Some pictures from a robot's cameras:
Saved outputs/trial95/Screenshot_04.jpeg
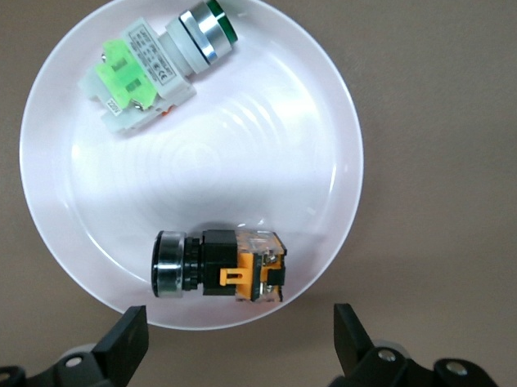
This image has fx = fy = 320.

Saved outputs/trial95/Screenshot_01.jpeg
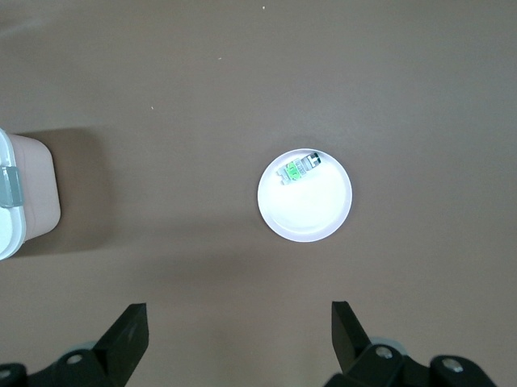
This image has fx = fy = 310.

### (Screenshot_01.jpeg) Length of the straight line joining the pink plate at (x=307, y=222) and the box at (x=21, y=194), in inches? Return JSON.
{"result_in": 20.1}

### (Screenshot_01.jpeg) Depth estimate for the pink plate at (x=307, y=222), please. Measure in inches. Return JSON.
{"result_in": 25.1}

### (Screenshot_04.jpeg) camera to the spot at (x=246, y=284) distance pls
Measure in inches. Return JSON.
{"result_in": 6.4}

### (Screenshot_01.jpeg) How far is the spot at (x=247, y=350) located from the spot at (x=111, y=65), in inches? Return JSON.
{"result_in": 25.9}

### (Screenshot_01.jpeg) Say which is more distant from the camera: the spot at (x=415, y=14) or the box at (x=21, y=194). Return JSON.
{"result": "spot at (x=415, y=14)"}

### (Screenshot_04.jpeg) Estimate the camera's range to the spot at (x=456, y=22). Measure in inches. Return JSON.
{"result_in": 6.9}

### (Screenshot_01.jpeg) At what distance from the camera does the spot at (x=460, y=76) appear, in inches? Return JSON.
{"result_in": 23.6}

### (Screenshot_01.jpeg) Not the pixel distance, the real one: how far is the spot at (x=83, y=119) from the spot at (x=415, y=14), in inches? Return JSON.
{"result_in": 27.0}

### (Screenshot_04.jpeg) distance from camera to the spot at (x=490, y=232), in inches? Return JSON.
{"result_in": 7.5}

